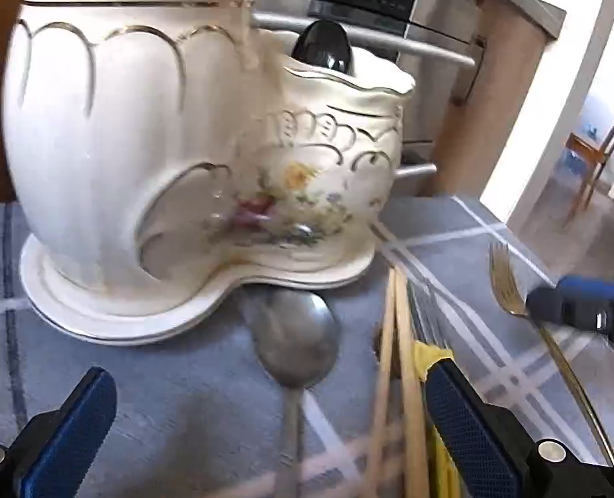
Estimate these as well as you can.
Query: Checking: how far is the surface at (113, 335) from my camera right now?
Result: 143 mm from the camera.
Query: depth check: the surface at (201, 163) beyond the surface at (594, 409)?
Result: No.
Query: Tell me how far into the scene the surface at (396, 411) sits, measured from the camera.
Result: Around 176 mm.
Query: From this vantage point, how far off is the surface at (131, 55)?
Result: Around 88 mm.
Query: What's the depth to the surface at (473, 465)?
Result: Roughly 82 mm.
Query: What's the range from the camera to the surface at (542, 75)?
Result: Roughly 917 mm.
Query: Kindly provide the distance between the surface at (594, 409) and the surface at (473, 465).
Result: Around 195 mm, point to point.
